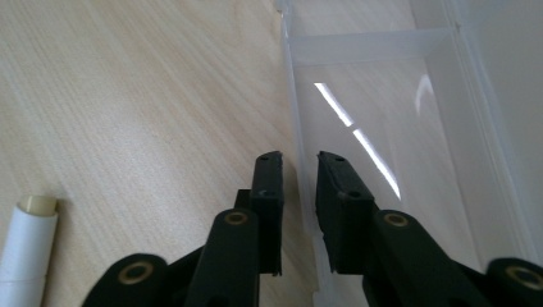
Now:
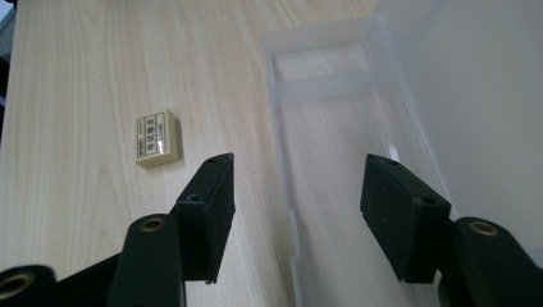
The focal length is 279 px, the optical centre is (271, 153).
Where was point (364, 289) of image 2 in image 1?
[140, 51]
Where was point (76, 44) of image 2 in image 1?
out of view
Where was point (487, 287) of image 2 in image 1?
on the gripper
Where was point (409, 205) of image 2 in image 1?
on the gripper
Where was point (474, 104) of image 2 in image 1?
out of view
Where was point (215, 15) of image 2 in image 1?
out of view
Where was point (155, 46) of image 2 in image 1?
out of view
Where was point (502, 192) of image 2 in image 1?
out of view
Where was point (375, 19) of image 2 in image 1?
out of view
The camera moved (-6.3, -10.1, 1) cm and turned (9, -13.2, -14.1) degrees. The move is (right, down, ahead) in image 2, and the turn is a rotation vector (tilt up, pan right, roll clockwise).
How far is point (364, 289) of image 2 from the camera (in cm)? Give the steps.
Same point in image 1: (140, 51)
Lens distortion: small
Without the rotation = (140, 51) rotated by (-9, 13.2, 14.1) degrees = (236, 85)
Parallax in y = 85 - 289 = -204 px
Pixels from centre = 85 - 153 = -68 px
Depth = (focal length * move down - pixels from centre * move ahead) / parallax = (279 * (-10.1) - (-68) * 1) / (-204) = (-2817.9 - (-68)) / (-204) = -2749.9 / (-204) = 13.5 cm
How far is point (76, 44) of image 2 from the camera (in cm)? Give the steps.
Same point in image 1: out of view, so can't triangulate
Depth by eye: about 22.3 cm
